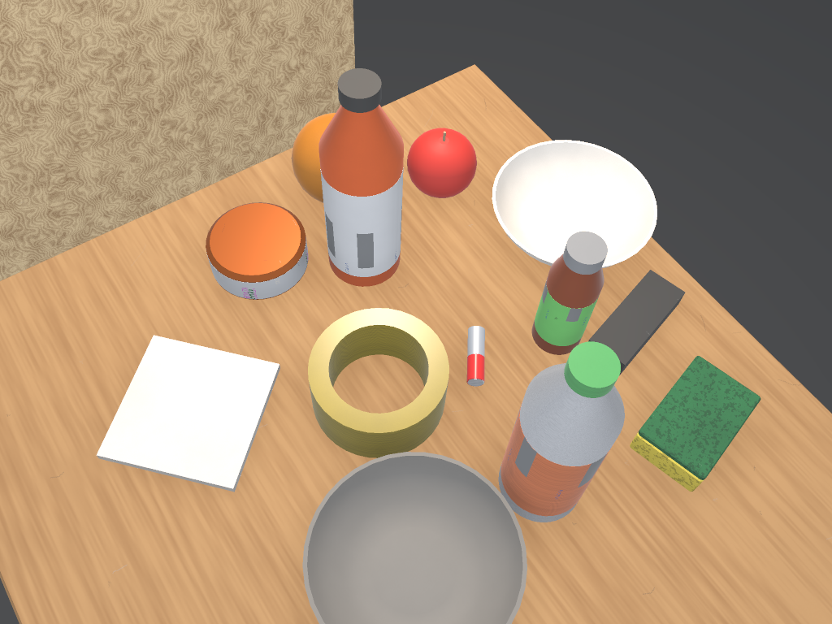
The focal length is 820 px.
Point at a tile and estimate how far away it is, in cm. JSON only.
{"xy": [191, 413], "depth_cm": 63.9}
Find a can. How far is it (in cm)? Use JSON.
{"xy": [257, 250], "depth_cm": 68.9}
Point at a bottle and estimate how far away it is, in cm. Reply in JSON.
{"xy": [361, 183], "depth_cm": 60.0}
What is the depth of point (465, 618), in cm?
56.3
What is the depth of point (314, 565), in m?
0.56
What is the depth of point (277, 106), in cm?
113.2
